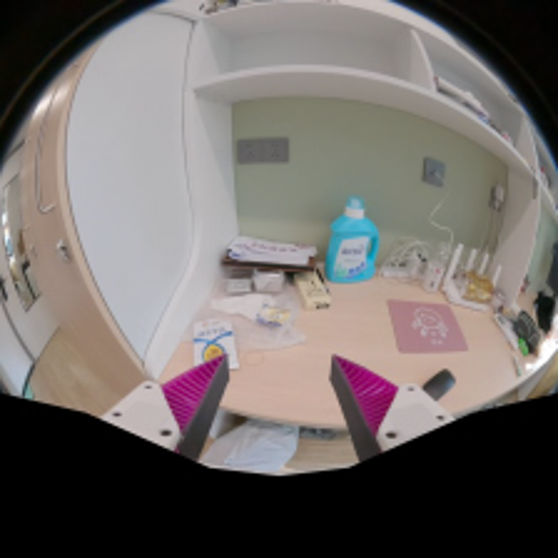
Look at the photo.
* **blue bottle in view:** yes
* **pink mat visible:** yes
* **the white sheet @ <250, 447> camera depth (mm):** 641
* **the point at <222, 193> z-depth (mm):** 648
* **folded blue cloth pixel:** not in frame
* **depth of the point at <402, 245> (mm):** 719
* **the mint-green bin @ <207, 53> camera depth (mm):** no mint-green bin visible
* **light wooden desk position in the image:** <349, 335>
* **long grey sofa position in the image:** no long grey sofa visible
